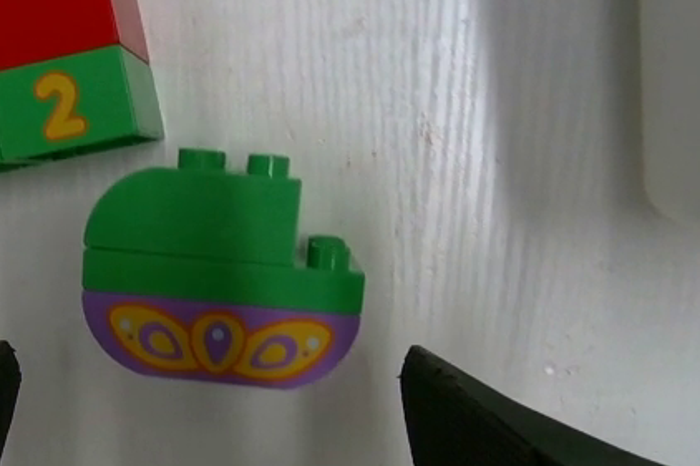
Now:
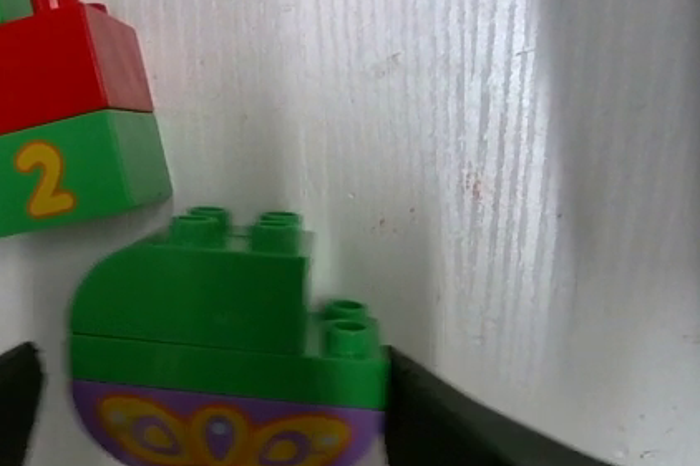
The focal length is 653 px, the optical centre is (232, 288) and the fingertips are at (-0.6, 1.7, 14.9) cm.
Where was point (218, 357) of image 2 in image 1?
[218, 268]
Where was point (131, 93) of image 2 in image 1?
[134, 41]
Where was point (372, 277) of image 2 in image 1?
[340, 214]
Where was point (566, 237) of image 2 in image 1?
[503, 180]
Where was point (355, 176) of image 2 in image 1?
[325, 124]
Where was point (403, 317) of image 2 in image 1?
[367, 249]
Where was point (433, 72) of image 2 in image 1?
[392, 34]
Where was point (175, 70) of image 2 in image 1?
[169, 27]
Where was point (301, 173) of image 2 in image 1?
[278, 120]
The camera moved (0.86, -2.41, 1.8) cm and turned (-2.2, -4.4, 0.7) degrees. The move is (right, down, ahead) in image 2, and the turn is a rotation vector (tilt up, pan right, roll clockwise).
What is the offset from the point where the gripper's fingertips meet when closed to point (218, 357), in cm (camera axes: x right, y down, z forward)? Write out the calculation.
Match in image 1: (218, 268)
Lens distortion: small
With the camera's turn undone = (218, 268) rotated by (2.2, 4.4, -0.7) degrees = (268, 243)
Parallax in y = 243 - 357 = -114 px
Pixels from centre = 243 - 288 = -45 px
Depth = (focal length * move down - pixels from centre * move ahead) / parallax = (653 * (-2.41) - (-45) * 1.8) / (-114) = (-1573.73 - (-81)) / (-114) = -1492.73 / (-114) = 13.1 cm
Right of the camera = (x - centre x) * depth / focal length = (218 - 232) * 13.1 / 653 = -0.3 cm
Down from the camera = (y - centre y) * depth / focal length = (357 - 288) * 13.1 / 653 = 1.4 cm
Offset = (right, down, depth) - fingertips = (-0.3, 1.4, 13.1) - (-0.6, 1.7, 14.9) = (0.3, -0.3, -1.8) cm
Between the fingers? maybe
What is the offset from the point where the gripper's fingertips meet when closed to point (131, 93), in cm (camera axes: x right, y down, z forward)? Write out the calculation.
Match in image 1: (134, 41)
Lens distortion: small
With the camera's turn undone = (134, 41) rotated by (2.2, 4.4, -0.7) degrees = (181, 15)
Parallax in y = 15 - 93 = -78 px
Pixels from centre = 15 - 288 = -273 px
Depth = (focal length * move down - pixels from centre * move ahead) / parallax = (653 * (-2.41) - (-273) * 1.8) / (-78) = (-1573.73 - (-491.4)) / (-78) = -1082.33 / (-78) = 13.9 cm
Right of the camera = (x - centre x) * depth / focal length = (131 - 232) * 13.9 / 653 = -2.1 cm
Down from the camera = (y - centre y) * depth / focal length = (93 - 288) * 13.9 / 653 = -4.2 cm
Offset = (right, down, depth) - fingertips = (-2.1, -4.2, 13.9) - (-0.6, 1.7, 14.9) = (-1.5, -5.9, -1.0) cm
Between the fingers? no
